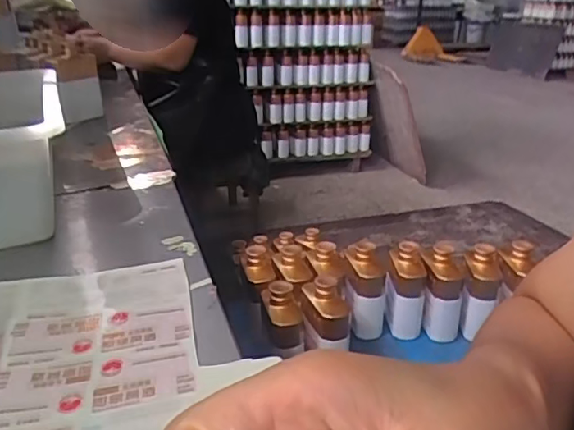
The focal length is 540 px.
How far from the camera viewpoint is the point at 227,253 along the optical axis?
1.512m

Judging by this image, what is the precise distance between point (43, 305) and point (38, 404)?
0.442 feet

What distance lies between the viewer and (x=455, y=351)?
3.284ft

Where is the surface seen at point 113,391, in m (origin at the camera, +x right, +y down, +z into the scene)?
(-0.129, 0.131, 0.399)

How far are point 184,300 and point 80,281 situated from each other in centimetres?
13.0

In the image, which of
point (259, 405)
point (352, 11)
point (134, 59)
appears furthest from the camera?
point (352, 11)

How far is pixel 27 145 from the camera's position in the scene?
0.582 metres

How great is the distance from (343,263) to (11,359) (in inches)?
25.66

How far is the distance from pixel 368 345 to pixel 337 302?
21.1cm

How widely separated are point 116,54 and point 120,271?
1.448m

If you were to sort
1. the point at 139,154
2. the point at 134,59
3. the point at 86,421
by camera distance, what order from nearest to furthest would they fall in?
the point at 86,421 < the point at 139,154 < the point at 134,59

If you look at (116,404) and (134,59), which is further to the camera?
(134,59)

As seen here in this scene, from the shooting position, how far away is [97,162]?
0.949 metres

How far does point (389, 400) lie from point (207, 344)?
315mm

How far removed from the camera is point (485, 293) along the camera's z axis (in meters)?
0.966

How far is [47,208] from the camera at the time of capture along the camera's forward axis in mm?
648

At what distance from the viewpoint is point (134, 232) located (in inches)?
26.59

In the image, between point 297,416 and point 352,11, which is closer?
point 297,416

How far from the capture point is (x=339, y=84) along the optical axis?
113.46 inches

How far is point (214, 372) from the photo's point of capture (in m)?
0.410

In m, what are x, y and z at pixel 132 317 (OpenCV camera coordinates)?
(-0.139, 0.092, 0.483)

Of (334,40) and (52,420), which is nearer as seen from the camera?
(52,420)

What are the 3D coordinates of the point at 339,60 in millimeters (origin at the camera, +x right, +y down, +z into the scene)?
(276, -820, 2843)
